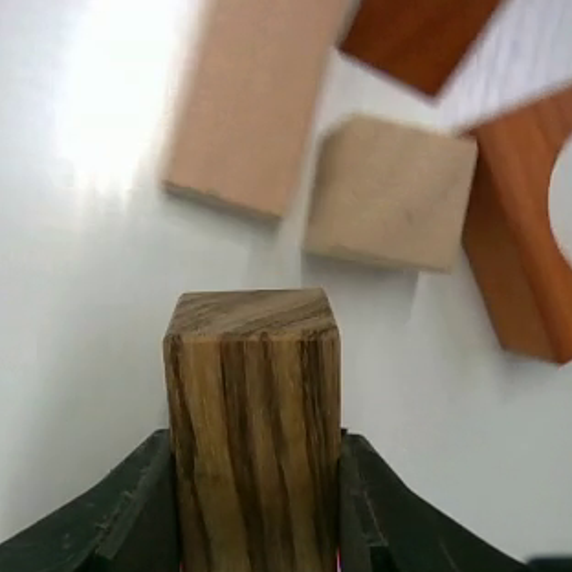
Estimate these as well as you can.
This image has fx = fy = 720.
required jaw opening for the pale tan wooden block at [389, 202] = 1.3 inches
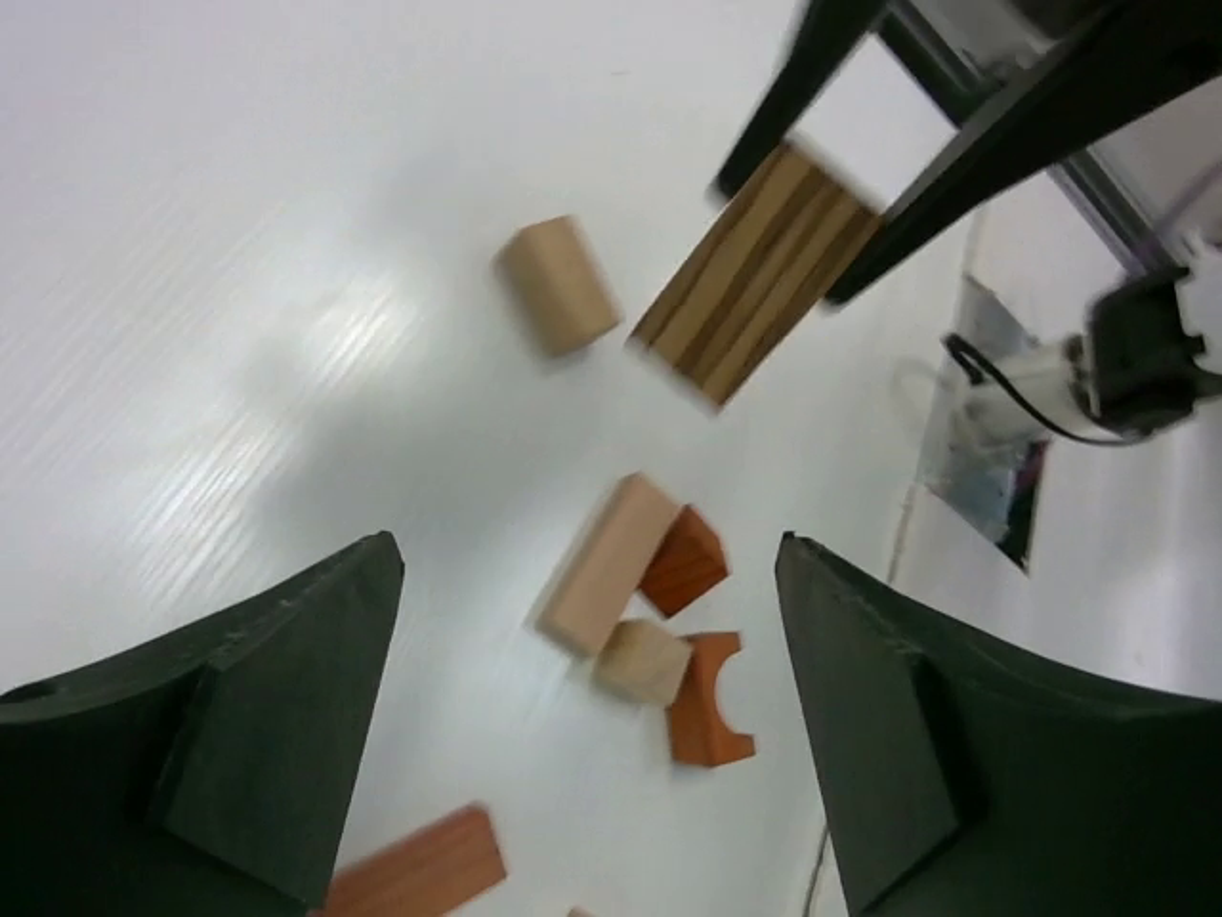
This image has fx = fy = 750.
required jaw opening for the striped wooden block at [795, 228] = 1.1 inches
